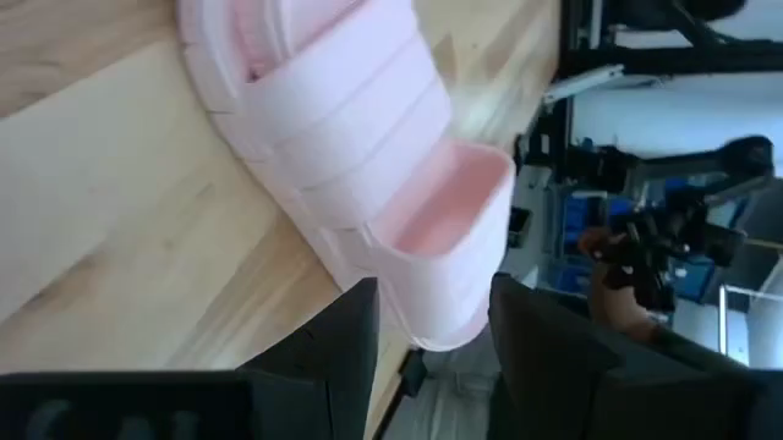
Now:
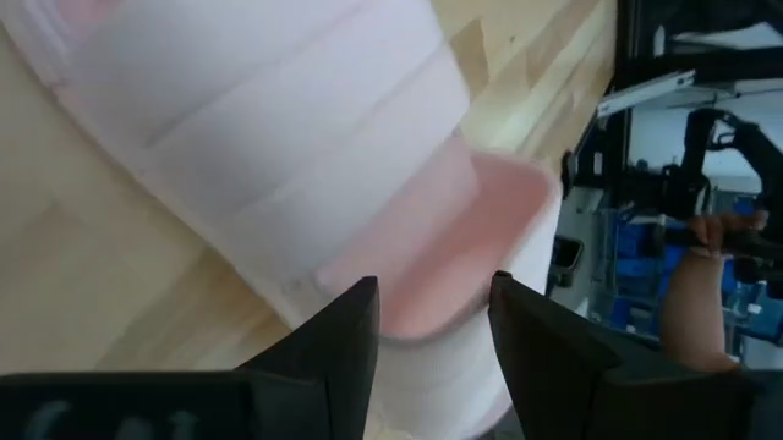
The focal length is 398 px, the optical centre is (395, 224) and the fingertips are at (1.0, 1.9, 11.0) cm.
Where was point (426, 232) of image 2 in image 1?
[424, 198]
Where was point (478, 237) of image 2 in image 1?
[459, 201]
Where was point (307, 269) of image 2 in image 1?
[361, 221]
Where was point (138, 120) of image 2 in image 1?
[271, 132]
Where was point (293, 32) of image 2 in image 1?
[359, 78]
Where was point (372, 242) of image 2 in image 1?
[396, 204]
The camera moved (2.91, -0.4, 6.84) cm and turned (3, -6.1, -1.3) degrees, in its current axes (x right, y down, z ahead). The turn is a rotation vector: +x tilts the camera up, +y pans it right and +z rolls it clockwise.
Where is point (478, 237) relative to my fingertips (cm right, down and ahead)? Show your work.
Same point in image 1: (459, 201)
Lens distortion: small
Corrected for the turn = (459, 201) rotated by (-3, 6.1, 1.3) degrees = (504, 224)
Shift in x = 504 - 478 = 26 px
Pixels from centre = 504 - 395 = 109 px
Depth = (focal length * move right - pixels from centre * move ahead) / shift = (398 * 2.91 - 109 * 6.84) / 26 = (1158.18 - 745.56) / 26 = 412.62 / 26 = 15.9 cm
Right of the camera = (x - centre x) * depth / focal length = (478 - 395) * 15.9 / 398 = 3.3 cm
Down from the camera = (y - centre y) * depth / focal length = (237 - 224) * 15.9 / 398 = 0.5 cm
From the fingertips = (right, down, depth) - fingertips = (3.3, 0.5, 15.9) - (1.0, 1.9, 11.0) = (2.3, -1.4, 4.9) cm
Is that point where the fingertips would close? no
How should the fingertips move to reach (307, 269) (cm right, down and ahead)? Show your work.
Same point in image 1: (361, 221)
Lens distortion: small
Corrected for the turn = (361, 221) rotated by (-3, 6.1, 1.3) degrees = (403, 242)
Shift in x = 403 - 307 = 96 px
Pixels from centre = 403 - 395 = 8 px
Depth = (focal length * move right - pixels from centre * move ahead) / shift = (398 * 2.91 - 8 * 6.84) / 96 = (1158.18 - 54.72) / 96 = 1103.46 / 96 = 11.5 cm
Right of the camera = (x - centre x) * depth / focal length = (307 - 395) * 11.5 / 398 = -2.5 cm
Down from the camera = (y - centre y) * depth / focal length = (269 - 224) * 11.5 / 398 = 1.3 cm
From the fingertips = (right, down, depth) - fingertips = (-2.5, 1.3, 11.5) - (1.0, 1.9, 11.0) = (-3.5, -0.6, 0.5) cm
Is that point where the fingertips would close? maybe
